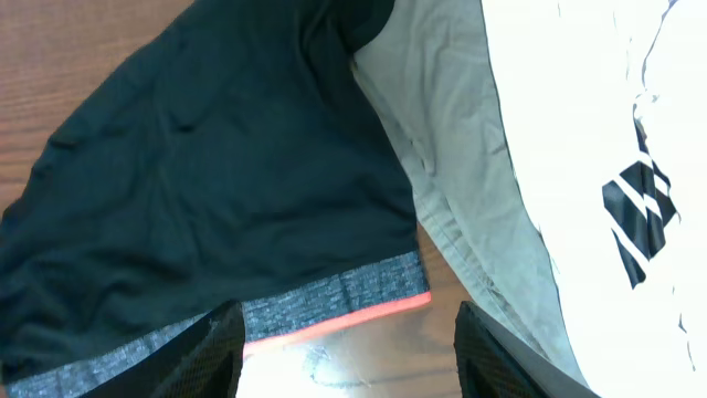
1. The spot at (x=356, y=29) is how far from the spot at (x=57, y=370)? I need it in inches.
roughly 16 in
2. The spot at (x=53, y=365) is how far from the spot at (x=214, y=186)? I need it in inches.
roughly 8 in
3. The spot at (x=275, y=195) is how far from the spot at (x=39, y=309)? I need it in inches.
roughly 9 in
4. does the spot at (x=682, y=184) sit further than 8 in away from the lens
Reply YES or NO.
YES
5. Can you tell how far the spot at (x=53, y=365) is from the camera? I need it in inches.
roughly 12 in
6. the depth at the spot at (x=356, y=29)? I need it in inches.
roughly 13 in
